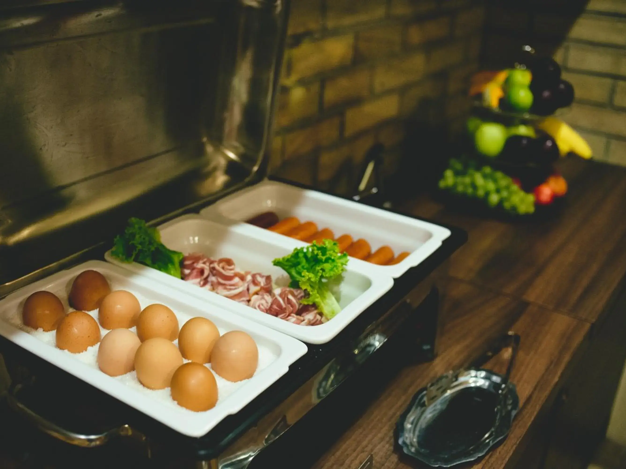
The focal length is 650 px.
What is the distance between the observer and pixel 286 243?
1.02 m

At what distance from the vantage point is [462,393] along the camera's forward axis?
3.25ft

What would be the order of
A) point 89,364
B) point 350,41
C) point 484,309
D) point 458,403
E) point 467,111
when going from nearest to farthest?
1. point 89,364
2. point 458,403
3. point 484,309
4. point 350,41
5. point 467,111

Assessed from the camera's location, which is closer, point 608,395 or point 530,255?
point 530,255

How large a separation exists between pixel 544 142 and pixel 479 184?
0.18 metres

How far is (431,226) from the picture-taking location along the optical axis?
3.49 feet

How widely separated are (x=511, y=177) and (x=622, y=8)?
0.66m

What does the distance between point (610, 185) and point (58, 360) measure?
5.28ft

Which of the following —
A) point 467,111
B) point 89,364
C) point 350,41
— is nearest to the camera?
point 89,364

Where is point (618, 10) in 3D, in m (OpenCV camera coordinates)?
(0.87, -0.64, 1.87)

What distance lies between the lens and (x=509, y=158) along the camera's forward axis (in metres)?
1.61

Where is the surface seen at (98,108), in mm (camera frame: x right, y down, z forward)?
(-309, -182, 942)

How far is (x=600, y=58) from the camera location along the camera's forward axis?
1.94m

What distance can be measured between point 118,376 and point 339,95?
0.95m

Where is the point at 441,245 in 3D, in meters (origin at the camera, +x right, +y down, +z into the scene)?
(0.20, 0.02, 1.01)

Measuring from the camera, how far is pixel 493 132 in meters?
1.61

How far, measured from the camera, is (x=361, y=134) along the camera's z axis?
164cm

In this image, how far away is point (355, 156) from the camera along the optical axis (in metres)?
1.65

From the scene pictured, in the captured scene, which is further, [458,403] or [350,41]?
[350,41]

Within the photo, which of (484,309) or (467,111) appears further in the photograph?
(467,111)

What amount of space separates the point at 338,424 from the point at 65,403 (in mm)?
394

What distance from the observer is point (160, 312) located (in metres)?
0.80

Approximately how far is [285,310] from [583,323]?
0.63 metres
